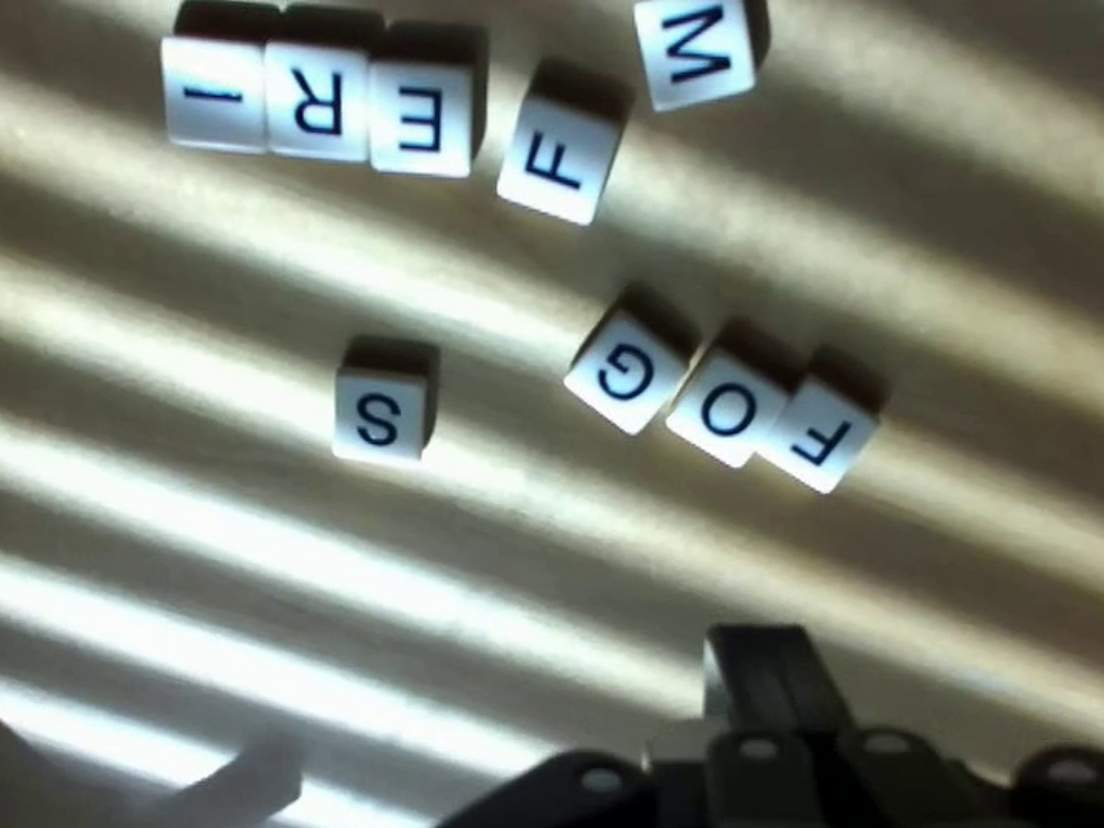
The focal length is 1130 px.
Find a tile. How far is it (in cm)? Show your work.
Pixel: (420, 90)
Edge pixels: (371, 118), (472, 120)
Span in the image = sqrt((472 - 371)^2 + (120 - 118)^2) = 101 px
Physical span ≈ 1.8 cm
Depth = focal length * physical span / span in the image = 1130 * 1.8 / 101 = 20.1 cm
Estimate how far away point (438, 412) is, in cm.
23.6
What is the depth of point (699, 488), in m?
0.242
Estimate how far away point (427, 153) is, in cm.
20.7
